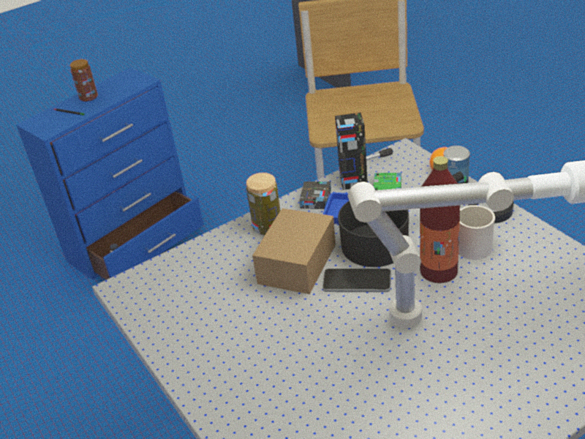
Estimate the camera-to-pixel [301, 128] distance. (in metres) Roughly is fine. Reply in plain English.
The depth is 4.0 m.
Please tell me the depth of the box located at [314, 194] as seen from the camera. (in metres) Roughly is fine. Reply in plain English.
The box located at [314, 194] sits about 2.1 m away.
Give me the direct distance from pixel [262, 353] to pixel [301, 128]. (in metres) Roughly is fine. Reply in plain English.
Best guess: 2.4 m.
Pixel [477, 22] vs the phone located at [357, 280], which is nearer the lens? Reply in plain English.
The nearer one is the phone located at [357, 280].
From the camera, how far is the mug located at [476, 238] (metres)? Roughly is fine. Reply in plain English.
That's 1.8 m.
